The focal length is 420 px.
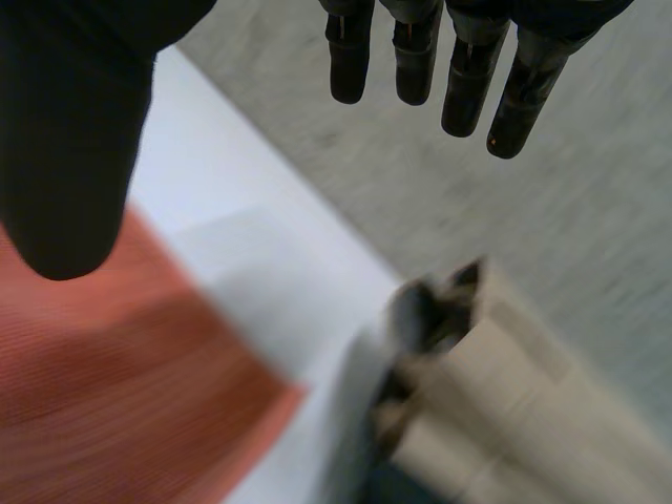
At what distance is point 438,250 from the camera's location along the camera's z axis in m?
0.594

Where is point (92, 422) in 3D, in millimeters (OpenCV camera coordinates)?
(-109, 79, 187)

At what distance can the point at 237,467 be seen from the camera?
22.1cm

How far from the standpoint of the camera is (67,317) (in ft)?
0.693

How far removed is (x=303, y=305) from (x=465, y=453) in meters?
0.212

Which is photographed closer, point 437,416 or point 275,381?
point 437,416

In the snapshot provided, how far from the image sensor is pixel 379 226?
2.007ft

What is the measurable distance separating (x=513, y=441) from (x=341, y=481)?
0.127 m

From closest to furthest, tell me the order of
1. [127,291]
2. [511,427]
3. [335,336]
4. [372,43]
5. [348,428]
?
1. [511,427]
2. [127,291]
3. [348,428]
4. [335,336]
5. [372,43]

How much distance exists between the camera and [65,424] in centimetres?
17.8

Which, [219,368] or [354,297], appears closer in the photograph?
[219,368]

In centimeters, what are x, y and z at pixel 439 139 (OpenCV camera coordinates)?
(14.4, -14.8, 55.8)

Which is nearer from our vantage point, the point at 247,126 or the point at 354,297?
the point at 354,297

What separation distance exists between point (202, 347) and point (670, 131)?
561mm

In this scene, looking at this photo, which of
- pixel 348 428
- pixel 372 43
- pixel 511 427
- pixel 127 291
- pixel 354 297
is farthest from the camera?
pixel 372 43

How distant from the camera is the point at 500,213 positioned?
557 millimetres

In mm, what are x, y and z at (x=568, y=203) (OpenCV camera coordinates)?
(304, -59, 529)

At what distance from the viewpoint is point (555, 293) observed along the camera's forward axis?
0.560m

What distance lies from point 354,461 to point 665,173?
495mm

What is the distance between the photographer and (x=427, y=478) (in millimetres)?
186

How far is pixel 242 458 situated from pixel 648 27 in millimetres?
594

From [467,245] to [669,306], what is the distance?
25.9 centimetres

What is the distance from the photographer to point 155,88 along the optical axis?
1.550ft
